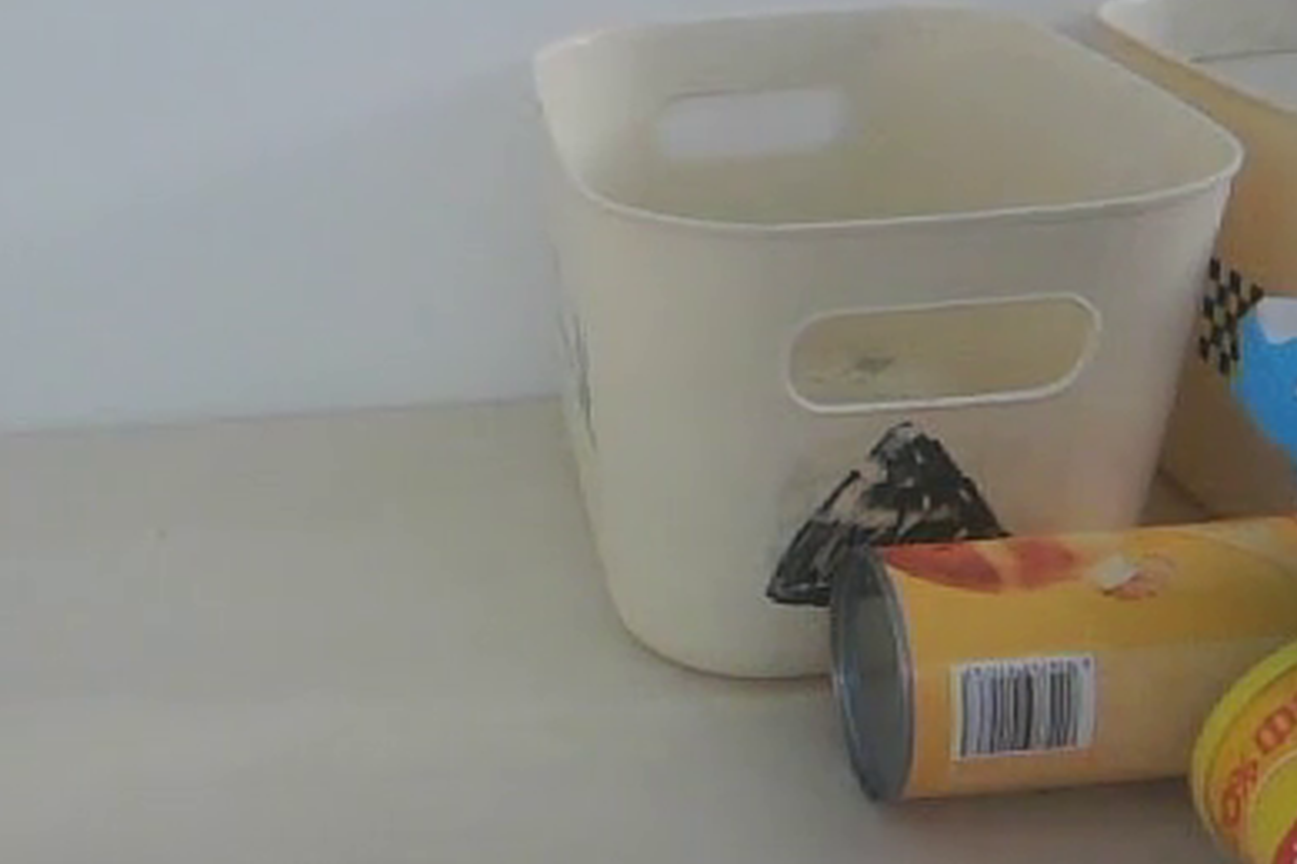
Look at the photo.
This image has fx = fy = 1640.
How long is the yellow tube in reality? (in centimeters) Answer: Approx. 11.3 cm
